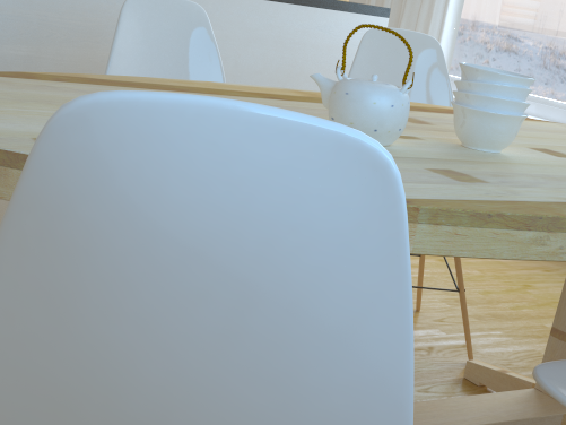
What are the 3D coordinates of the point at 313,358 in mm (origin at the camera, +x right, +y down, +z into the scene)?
(24, 116, 803)

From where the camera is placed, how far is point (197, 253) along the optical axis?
0.75 metres

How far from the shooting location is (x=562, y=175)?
1821mm

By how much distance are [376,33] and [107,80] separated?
1261 mm

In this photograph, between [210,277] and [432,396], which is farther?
[432,396]

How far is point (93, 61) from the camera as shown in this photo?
135 inches

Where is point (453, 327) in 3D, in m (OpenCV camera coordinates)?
(0.54, 0.37, 3.24)

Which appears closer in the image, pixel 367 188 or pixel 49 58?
pixel 367 188

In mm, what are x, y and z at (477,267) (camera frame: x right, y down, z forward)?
(776, 218, 4050)

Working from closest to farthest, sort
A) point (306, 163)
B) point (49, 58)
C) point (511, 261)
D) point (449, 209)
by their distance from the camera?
point (306, 163)
point (449, 209)
point (49, 58)
point (511, 261)

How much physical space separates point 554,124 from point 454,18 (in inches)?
101

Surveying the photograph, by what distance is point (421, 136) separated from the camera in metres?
2.04

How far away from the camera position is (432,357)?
2931 mm

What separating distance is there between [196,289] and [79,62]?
2.78 meters

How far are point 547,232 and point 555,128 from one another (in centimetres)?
127

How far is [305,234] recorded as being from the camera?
75 centimetres

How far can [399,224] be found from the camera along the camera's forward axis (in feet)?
2.48

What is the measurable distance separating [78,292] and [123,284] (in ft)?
0.13

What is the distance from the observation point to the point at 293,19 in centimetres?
383

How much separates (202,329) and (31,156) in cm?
19

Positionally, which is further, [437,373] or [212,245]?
[437,373]

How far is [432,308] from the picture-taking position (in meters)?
3.41

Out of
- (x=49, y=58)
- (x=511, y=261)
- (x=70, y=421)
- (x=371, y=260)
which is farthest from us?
(x=511, y=261)
